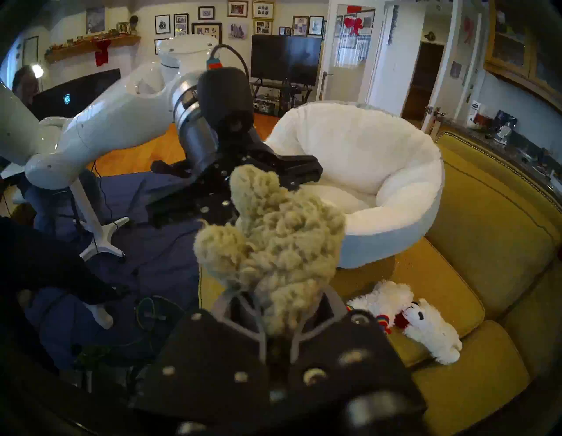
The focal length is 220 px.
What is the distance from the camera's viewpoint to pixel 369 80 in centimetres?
276.5

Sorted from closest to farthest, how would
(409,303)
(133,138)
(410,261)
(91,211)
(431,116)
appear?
(133,138) → (409,303) → (410,261) → (91,211) → (431,116)

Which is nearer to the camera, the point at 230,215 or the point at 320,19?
the point at 230,215

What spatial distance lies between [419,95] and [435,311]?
16.095 ft

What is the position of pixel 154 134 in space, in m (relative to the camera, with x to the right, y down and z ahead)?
(-0.170, -0.113, 0.279)

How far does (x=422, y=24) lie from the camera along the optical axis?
231.9cm

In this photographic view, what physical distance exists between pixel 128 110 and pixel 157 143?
3.019 meters

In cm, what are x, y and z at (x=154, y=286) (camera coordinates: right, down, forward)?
(-69.5, 40.0, 114.6)

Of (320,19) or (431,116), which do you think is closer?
(431,116)

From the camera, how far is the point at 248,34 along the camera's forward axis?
3.838 metres

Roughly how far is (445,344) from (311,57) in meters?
4.434

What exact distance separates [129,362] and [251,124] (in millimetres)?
1113

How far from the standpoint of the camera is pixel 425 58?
3.628m

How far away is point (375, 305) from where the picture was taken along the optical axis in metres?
0.383

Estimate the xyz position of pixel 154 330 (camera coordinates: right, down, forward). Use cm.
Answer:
(-59.4, 55.4, 94.7)

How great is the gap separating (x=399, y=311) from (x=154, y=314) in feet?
3.656

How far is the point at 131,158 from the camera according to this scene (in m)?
2.381

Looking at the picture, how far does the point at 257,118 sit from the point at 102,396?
4.317m

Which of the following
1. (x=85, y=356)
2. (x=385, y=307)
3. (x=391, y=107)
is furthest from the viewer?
(x=391, y=107)

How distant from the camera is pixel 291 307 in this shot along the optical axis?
0.084m

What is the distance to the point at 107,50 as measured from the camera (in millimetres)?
2876

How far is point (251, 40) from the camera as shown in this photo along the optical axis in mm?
3820

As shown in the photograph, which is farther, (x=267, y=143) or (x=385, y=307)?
(x=267, y=143)
